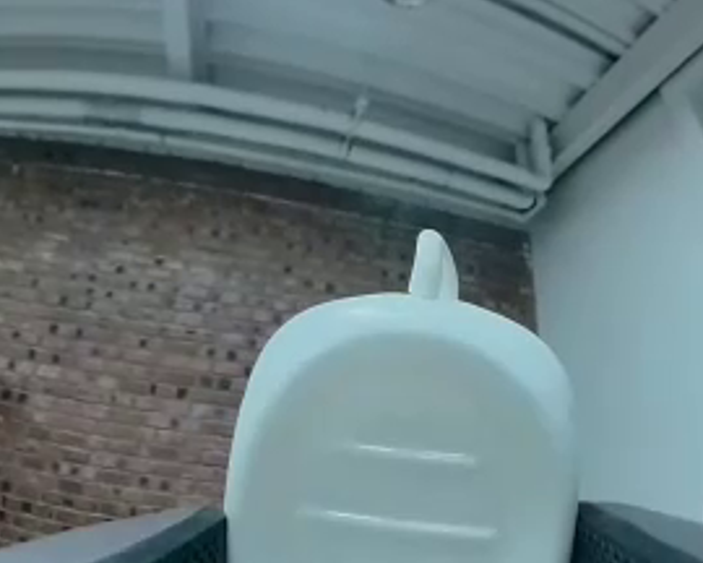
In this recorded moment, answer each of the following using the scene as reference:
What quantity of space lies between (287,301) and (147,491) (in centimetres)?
92.0

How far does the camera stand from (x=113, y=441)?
1.28 meters

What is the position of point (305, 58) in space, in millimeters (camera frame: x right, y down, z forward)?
(-219, -1007, 1682)

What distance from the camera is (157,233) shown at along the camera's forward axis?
1.63 m

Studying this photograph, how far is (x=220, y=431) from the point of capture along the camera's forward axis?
1.40 m

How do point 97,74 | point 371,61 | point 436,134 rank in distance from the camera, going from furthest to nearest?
point 436,134
point 371,61
point 97,74

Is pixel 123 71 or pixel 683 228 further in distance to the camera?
pixel 123 71

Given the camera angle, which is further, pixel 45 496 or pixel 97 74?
pixel 97 74

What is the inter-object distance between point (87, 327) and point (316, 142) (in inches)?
46.70

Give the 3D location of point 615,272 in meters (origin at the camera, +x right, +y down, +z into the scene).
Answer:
(1.106, -0.057, 1.442)

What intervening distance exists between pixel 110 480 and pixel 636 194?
234.3cm

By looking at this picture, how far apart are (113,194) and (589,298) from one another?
2181 mm

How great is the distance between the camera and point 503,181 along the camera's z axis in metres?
1.77

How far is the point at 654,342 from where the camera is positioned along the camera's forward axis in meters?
1.18

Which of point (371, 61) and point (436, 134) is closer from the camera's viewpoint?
point (371, 61)

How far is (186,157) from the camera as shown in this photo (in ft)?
5.93

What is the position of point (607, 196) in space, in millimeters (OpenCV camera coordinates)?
(1147, -407, 1555)

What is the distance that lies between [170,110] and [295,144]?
1.765 feet

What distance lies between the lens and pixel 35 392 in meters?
1.27

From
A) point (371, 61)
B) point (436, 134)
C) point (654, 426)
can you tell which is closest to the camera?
point (654, 426)

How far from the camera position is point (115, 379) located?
1373mm

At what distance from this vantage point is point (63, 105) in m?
1.45

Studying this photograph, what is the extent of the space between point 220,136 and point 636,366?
1.95m
